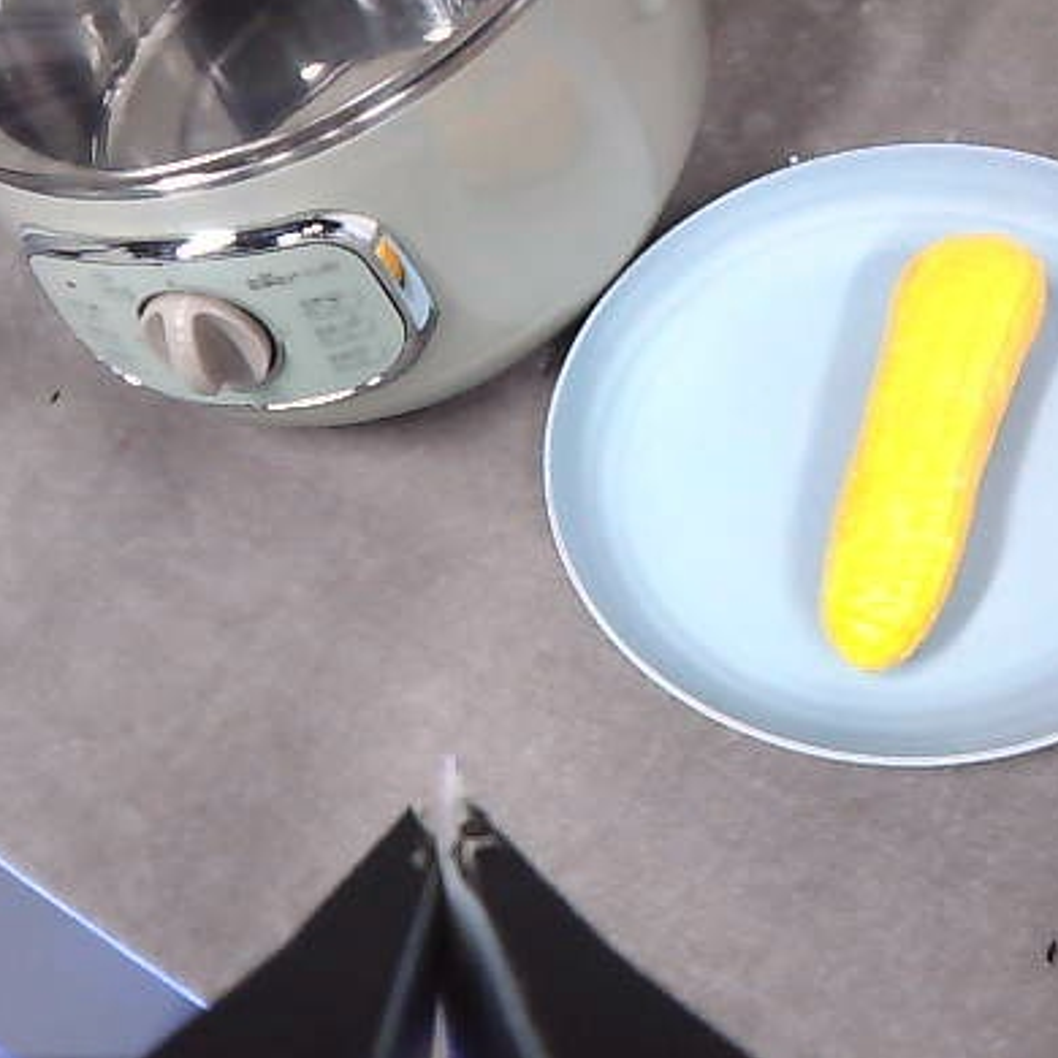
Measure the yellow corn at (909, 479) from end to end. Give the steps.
Physical size ~ 13.0 cm
Edges: (849, 661), (991, 236)
Size in the image = sqrt((991 - 849)**2 + (661 - 236)**2) = 448 px
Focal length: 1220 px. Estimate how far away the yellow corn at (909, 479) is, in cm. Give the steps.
Depth = focal length * physical size / size in the image = 1220 * 13.0 / 448 = 35.4 cm
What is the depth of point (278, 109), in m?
0.466
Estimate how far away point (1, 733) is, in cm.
42.6
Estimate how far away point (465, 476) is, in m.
0.415
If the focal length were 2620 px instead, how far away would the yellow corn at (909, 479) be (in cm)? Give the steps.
Depth = focal length * physical size / size in the image = 2620 * 13.0 / 448 = 76.0 cm
